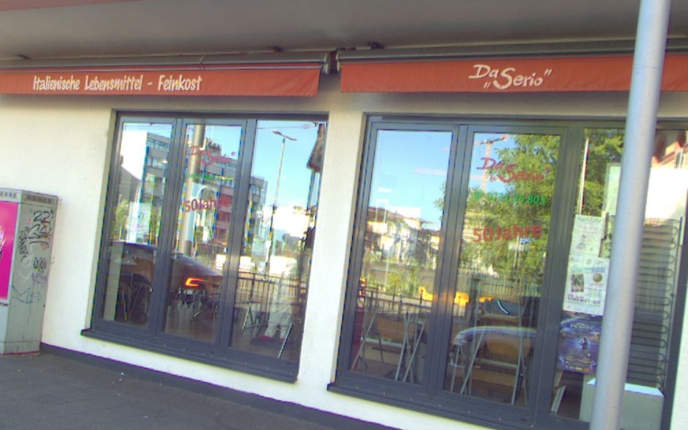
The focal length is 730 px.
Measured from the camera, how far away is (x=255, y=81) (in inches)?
260

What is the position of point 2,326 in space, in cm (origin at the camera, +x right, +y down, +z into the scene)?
(-365, 115, 750)

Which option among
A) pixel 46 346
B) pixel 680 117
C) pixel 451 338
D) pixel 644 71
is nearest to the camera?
pixel 644 71

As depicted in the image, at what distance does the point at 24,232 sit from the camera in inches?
300

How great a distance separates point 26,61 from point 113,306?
9.27 feet

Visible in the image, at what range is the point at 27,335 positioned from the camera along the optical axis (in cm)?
774

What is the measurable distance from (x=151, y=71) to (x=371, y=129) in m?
2.31

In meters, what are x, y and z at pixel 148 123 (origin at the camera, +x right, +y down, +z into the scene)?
(-2.08, -0.93, 7.64)

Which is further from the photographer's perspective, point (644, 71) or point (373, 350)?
point (373, 350)

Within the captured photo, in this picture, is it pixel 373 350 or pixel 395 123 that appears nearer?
pixel 395 123

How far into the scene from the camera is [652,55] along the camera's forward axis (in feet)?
6.90

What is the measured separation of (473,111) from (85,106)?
440 cm

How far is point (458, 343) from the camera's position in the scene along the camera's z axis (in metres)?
6.54

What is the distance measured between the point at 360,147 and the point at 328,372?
1.92 metres

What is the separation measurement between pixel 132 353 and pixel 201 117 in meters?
2.43

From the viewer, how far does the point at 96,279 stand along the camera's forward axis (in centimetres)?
777

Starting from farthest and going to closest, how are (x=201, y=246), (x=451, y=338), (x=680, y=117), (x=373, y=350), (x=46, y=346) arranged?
(x=201, y=246)
(x=46, y=346)
(x=373, y=350)
(x=451, y=338)
(x=680, y=117)

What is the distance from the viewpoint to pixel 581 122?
5.77 m

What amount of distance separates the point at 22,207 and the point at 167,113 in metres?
1.84

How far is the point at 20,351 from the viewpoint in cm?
765

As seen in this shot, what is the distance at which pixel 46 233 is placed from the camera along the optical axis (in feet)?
26.0

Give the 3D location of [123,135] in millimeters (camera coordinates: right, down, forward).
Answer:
(-2395, -824, 7822)

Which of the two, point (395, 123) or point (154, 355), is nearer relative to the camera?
point (395, 123)
